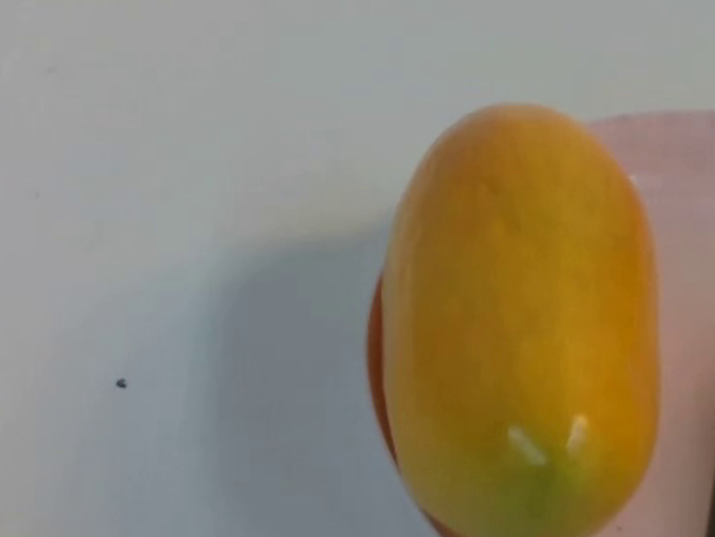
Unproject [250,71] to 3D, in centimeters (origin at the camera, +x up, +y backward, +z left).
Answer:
(6.4, -37.8, 3.5)

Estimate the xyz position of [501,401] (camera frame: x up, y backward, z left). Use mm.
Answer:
(-22, -191, -24)

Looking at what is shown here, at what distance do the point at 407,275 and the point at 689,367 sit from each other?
94 millimetres

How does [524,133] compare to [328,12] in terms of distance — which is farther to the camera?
[328,12]

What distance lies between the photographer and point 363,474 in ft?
0.85

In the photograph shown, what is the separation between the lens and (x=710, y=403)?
0.892ft

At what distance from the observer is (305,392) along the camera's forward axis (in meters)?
0.28

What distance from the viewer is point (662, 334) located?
0.29 metres

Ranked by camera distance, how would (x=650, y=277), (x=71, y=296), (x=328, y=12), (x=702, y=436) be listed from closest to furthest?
1. (x=650, y=277)
2. (x=702, y=436)
3. (x=71, y=296)
4. (x=328, y=12)

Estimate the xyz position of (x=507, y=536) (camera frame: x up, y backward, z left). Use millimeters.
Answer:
(-45, -197, -25)

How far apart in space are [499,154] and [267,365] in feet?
0.30

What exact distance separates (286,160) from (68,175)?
0.06m

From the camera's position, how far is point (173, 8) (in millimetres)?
406

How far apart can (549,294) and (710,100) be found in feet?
0.63

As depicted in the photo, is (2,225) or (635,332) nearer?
(635,332)

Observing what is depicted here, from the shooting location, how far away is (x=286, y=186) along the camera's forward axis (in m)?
0.34

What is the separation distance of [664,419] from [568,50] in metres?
0.16

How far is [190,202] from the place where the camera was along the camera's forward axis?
1.084ft

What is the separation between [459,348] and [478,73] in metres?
0.19

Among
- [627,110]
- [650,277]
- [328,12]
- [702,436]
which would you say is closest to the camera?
[650,277]

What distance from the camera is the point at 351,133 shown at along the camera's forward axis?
13.93 inches

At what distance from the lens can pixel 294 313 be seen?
29.7 cm

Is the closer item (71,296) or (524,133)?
(524,133)
